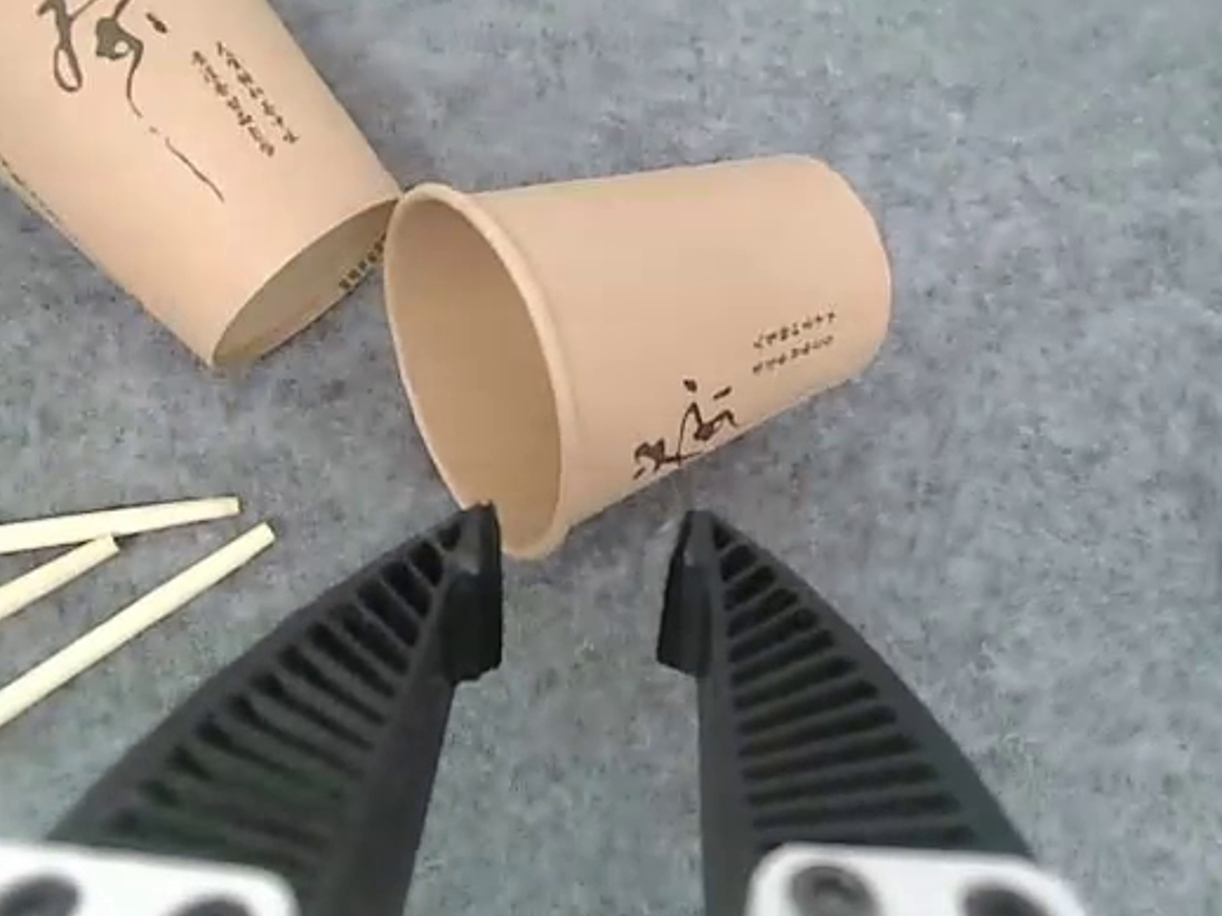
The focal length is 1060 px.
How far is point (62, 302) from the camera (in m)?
0.233
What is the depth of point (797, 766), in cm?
9.0
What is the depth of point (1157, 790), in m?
0.237
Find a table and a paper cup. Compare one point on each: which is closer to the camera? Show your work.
Table: at (1039, 31), depth ≈ 31.6 cm
Paper cup: at (636, 349), depth ≈ 17.9 cm
Depths: 17.9 < 31.6
Closer: paper cup
